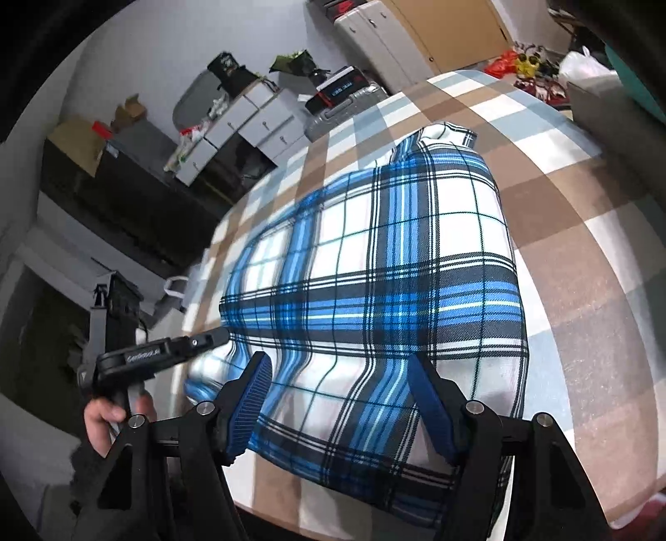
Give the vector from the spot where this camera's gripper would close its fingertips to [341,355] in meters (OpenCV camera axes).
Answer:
(-0.002, 0.007, 0.039)

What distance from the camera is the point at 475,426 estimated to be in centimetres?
6.1

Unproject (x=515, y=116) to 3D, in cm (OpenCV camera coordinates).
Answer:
(21.1, -21.1, 20.6)

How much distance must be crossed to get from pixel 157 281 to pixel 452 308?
126.74 inches

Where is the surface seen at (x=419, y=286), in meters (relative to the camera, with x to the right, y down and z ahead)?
(0.043, -0.002, 0.138)

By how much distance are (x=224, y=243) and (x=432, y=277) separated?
0.52m

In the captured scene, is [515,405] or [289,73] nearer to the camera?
[515,405]

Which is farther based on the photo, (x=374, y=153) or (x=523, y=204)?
(x=374, y=153)

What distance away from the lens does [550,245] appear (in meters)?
0.13

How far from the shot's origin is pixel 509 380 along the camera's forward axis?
95 mm

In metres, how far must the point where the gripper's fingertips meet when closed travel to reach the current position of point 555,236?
0.17

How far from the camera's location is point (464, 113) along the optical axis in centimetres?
26.2

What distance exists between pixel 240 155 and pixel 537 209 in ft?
6.30

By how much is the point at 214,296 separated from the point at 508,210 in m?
0.44

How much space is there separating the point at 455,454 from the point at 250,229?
1.599 ft

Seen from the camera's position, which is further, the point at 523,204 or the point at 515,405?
the point at 523,204

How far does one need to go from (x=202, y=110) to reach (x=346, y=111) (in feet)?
3.97

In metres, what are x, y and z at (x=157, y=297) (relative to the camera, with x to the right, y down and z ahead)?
(-2.346, 0.100, 2.672)

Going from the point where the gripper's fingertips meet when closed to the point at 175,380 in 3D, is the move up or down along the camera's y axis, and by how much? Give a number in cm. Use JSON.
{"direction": "down", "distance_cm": 12.9}

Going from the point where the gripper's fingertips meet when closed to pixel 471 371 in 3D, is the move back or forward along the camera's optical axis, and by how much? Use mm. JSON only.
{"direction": "back", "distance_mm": 24}

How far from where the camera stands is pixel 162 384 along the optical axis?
372 millimetres

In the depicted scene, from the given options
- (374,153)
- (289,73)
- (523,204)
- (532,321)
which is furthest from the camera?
(289,73)

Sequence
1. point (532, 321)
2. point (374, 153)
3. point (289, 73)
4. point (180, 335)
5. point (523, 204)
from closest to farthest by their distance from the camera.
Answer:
point (532, 321) < point (523, 204) < point (374, 153) < point (180, 335) < point (289, 73)

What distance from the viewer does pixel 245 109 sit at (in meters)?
1.18

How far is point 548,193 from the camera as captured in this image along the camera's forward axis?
0.15m

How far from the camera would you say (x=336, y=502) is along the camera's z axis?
0.14m

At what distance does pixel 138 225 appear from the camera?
176.9 centimetres
